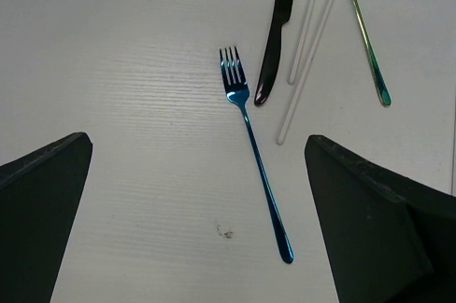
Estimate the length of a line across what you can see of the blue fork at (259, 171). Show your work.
Real size ≈ 21.5 cm
Endpoints: (226, 49), (283, 260)
Apparent size = √((283 - 226)² + (260 - 49)²) = 219 px
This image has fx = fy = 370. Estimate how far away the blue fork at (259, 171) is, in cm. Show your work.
Depth = focal length · real size / apparent size = 370 · 21.5 / 219 = 36.3 cm
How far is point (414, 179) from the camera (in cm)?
35.5
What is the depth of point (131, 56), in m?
0.384
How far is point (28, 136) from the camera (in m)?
0.360
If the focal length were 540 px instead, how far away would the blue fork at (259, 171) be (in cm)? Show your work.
Depth = focal length · real size / apparent size = 540 · 21.5 / 219 = 53.0 cm
